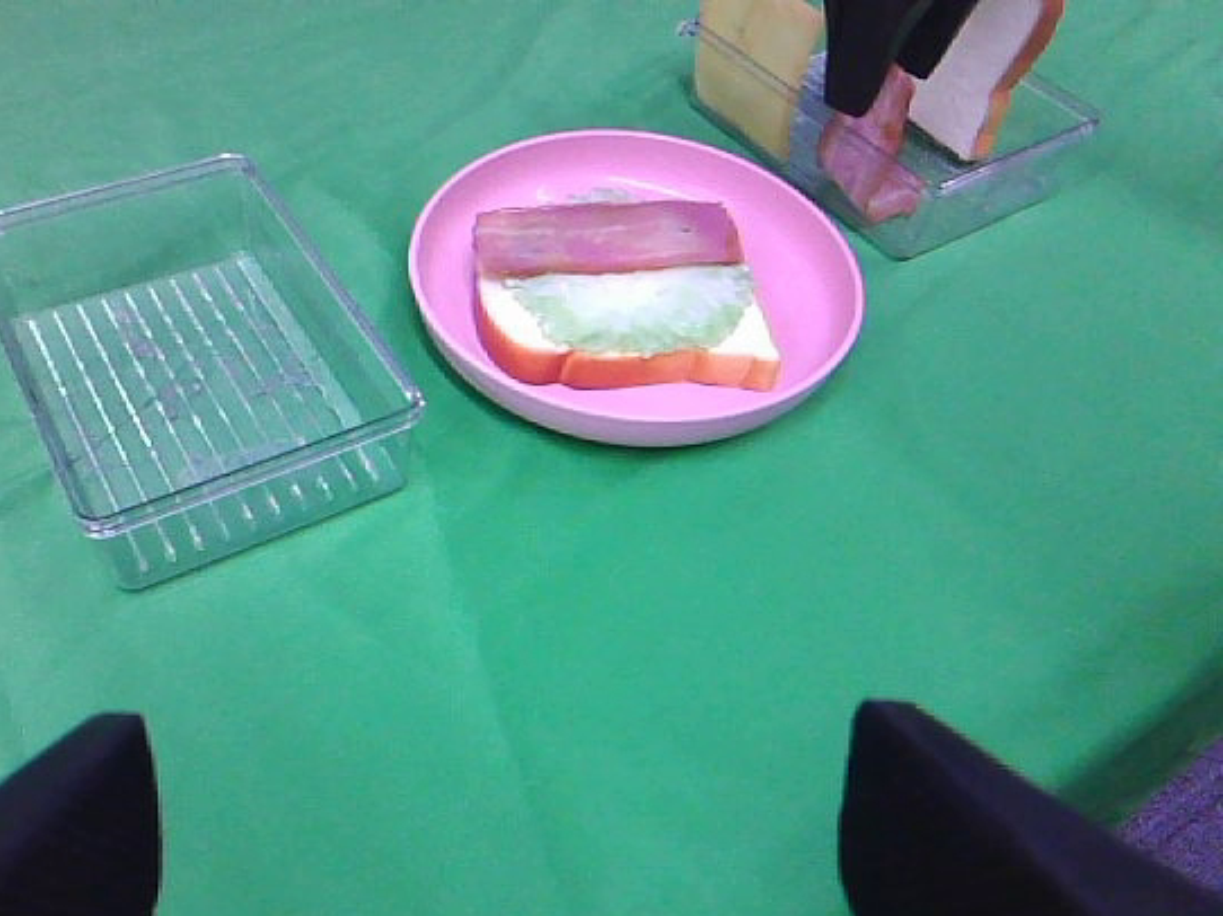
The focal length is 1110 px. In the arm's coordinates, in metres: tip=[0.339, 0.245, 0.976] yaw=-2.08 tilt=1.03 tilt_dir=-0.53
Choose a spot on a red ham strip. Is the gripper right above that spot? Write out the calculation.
Red ham strip: at (569, 238)
Spot straight below the gripper: below the image
Gap right in the image ~ 0.051 m
Gap up in the image ~ 0.373 m
Image right, in the arm's axes = (cos(yaw), sin(yaw)) = (cos(-2.08), sin(-2.08)) = (-0.487, -0.873)
Image up, in the arm's axes = (-sin(yaw), cos(yaw)) = (0.873, -0.487)
Move = gap right * image right + gap up * image up = 0.051 * (-0.487, -0.873) + 0.373 * (0.873, -0.487) = (0.301, -0.226) m
Target = tip + move = (0.339, 0.245) + (0.301, -0.226) = (0.640, 0.019) m
Distance to move = sqrt(0.301**2 + (-0.226)**2) = 0.376 m
Lined up (within 0.02 m)? 0.376 >= 0.02, so no
